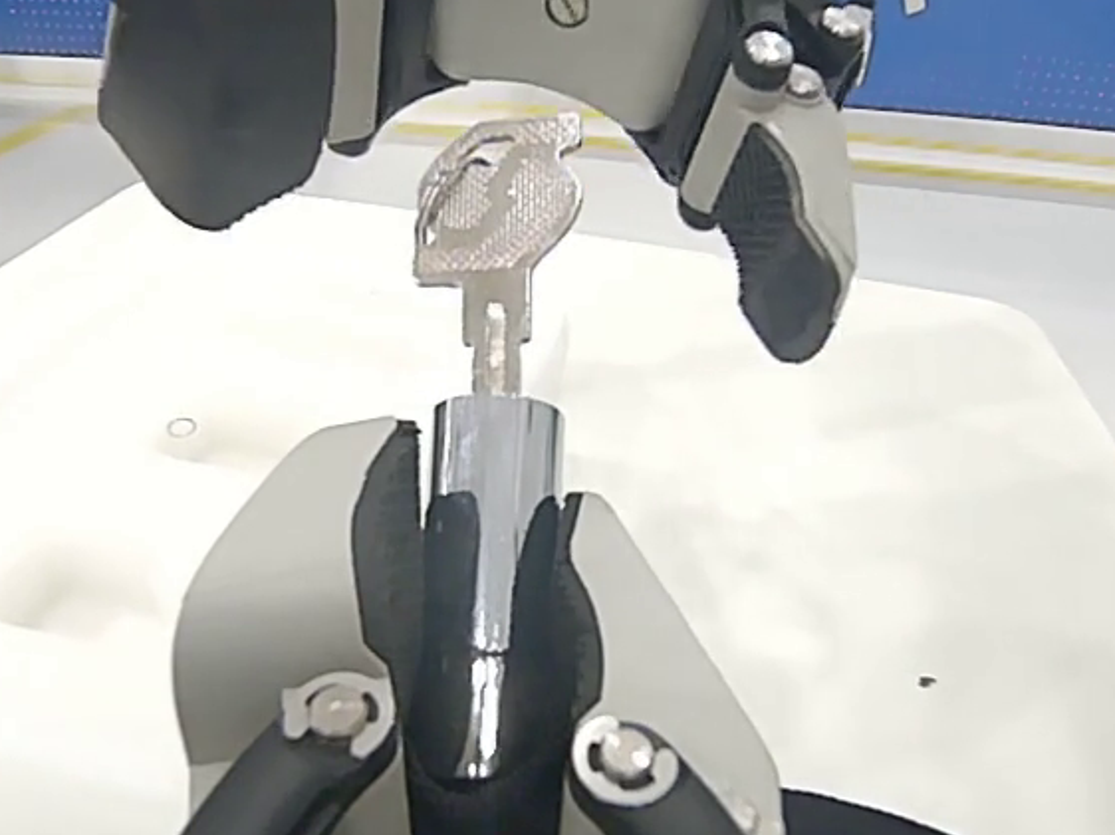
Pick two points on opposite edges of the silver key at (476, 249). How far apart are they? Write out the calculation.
Physical size ≈ 2.0 cm
Edge pixels: (414, 244), (547, 255)
Apparent size = sqrt((547 - 414)^2 + (255 - 244)^2) = 133 px
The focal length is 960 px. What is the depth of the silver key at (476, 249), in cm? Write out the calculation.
Distance from the camera = focal length * physical size / apparent size = 960 * 2.0 / 133 = 14.4 cm
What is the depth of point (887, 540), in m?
0.383
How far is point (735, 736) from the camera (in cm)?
9.3
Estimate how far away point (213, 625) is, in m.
0.099
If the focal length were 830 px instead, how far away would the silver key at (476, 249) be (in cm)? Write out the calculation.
Distance from the camera = focal length * physical size / apparent size = 830 * 2.0 / 133 = 12.5 cm
